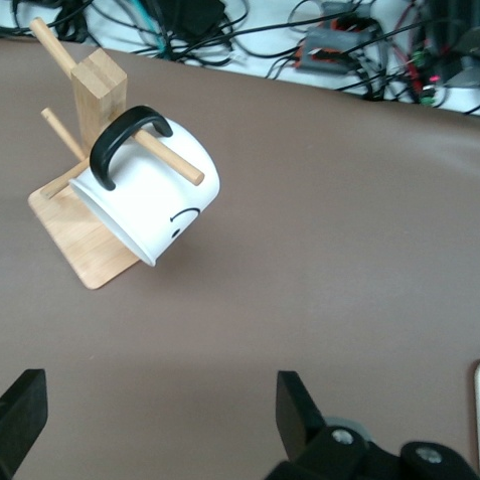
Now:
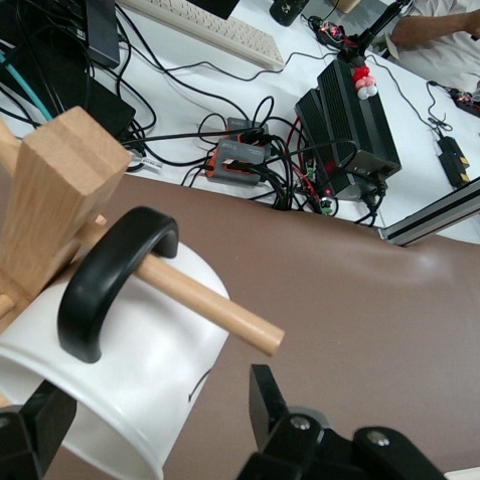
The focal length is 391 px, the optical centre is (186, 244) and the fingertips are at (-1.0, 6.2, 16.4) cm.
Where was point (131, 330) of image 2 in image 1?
[137, 175]
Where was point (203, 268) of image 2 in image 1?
[191, 143]
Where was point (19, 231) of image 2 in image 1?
[83, 117]
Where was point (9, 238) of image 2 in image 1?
[81, 121]
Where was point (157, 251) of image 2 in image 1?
[160, 132]
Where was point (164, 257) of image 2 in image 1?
[163, 136]
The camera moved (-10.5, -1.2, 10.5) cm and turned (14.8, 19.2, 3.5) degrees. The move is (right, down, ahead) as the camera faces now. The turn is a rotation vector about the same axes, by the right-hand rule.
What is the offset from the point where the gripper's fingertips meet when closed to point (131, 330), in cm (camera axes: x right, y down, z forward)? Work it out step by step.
In image 1: (137, 175)
Lens distortion: small
With the camera's turn undone = (137, 175) rotated by (-14.8, -19.2, -3.5) degrees = (-8, 284)
Parallax in x = -8 - 131 = -139 px
Pixels from centre = -8 - 186 = -194 px
Depth = (focal length * move right - pixels from centre * move ahead) / parallax = (391 * (-10.5) - (-194) * 10.5) / (-139) = (-4105.5 - (-2037)) / (-139) = -2068.5 / (-139) = 14.9 cm
Right of the camera = (x - centre x) * depth / focal length = (131 - 186) * 14.9 / 391 = -2.1 cm
Down from the camera = (y - centre y) * depth / focal length = (330 - 244) * 14.9 / 391 = 3.3 cm
Offset = (right, down, depth) - fingertips = (-2.1, 3.3, 14.9) - (-1.0, 6.2, 16.4) = (-1.1, -2.9, -1.5) cm
If I closed now, would that point be between the fingertips? no
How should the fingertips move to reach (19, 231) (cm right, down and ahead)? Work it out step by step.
In image 1: (83, 117)
Lens distortion: small
With the camera's turn undone = (83, 117) rotated by (-14.8, -19.2, -3.5) degrees = (-73, 223)
Parallax in x = -73 - 19 = -92 px
Pixels from centre = -73 - 186 = -259 px
Depth = (focal length * move right - pixels from centre * move ahead) / parallax = (391 * (-10.5) - (-259) * 10.5) / (-92) = (-4105.5 - (-2719.5)) / (-92) = -1386 / (-92) = 15.1 cm
Right of the camera = (x - centre x) * depth / focal length = (19 - 186) * 15.1 / 391 = -6.4 cm
Down from the camera = (y - centre y) * depth / focal length = (231 - 244) * 15.1 / 391 = -0.5 cm
Offset = (right, down, depth) - fingertips = (-6.4, -0.5, 15.1) - (-1.0, 6.2, 16.4) = (-5.4, -6.7, -1.3) cm
If I closed now, would that point be between the fingertips? no
